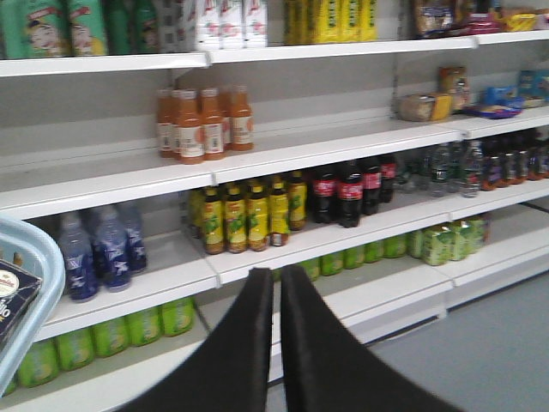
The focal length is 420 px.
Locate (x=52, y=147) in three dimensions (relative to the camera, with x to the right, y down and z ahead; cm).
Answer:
(-60.5, -12.4, 118.1)

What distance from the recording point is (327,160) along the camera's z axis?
1.25 m

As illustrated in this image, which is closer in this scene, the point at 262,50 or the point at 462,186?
the point at 262,50

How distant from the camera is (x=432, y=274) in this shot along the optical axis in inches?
63.89

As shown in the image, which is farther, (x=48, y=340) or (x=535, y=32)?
(x=535, y=32)

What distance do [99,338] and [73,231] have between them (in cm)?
34.2

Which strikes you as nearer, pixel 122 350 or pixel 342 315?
pixel 122 350

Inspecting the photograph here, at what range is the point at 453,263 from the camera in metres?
1.69

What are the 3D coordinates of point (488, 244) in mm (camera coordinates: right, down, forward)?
(925, 224, 1825)

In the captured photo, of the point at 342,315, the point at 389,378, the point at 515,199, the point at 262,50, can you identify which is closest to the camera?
the point at 389,378

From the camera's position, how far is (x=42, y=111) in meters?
1.14

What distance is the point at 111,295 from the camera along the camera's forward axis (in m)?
1.10

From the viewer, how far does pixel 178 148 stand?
3.894 feet

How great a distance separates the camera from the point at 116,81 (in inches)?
47.18

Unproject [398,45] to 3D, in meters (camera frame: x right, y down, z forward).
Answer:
(0.370, -0.431, 1.249)

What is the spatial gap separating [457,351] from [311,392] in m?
1.63

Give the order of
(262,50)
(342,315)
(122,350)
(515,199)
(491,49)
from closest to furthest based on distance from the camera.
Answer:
(262,50) < (122,350) < (342,315) < (515,199) < (491,49)

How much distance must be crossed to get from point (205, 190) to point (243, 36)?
0.45 metres

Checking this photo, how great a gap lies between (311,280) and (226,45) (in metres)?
0.88

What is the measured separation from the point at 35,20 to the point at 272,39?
2.359 ft

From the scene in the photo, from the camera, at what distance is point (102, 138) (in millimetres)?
1237

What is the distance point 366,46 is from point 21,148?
98.4 centimetres

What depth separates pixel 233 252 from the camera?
4.231 feet
